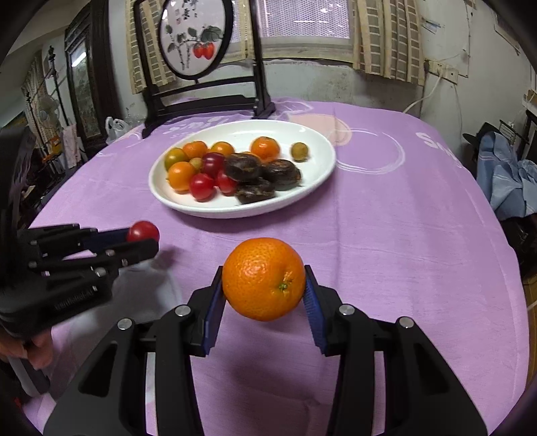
Does moving the purple cloth located at [401, 230] to the image centre require increasing its x-coordinate? -> no
Measuring x from the photo's centre, increasing to the left, is the purple cloth located at [401, 230]'s horizontal error negative or positive? -> negative
